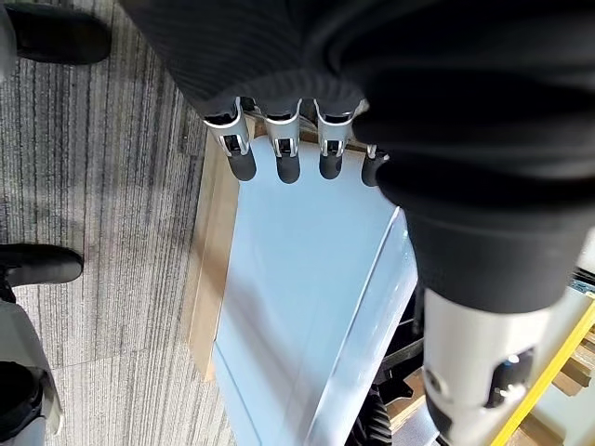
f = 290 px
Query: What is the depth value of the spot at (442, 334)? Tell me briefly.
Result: It's about 7.3 centimetres away.
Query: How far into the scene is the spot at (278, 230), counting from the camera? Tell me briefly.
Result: Its depth is about 35.6 centimetres.
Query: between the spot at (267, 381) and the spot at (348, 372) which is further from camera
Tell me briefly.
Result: Looks like the spot at (267, 381).
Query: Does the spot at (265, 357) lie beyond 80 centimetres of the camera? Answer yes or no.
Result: No.
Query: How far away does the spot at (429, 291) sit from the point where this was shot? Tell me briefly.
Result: Approximately 7.2 centimetres.
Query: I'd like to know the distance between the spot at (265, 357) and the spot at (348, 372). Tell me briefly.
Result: They're about 17.3 centimetres apart.
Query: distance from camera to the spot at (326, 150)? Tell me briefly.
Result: Close to 16.7 centimetres.
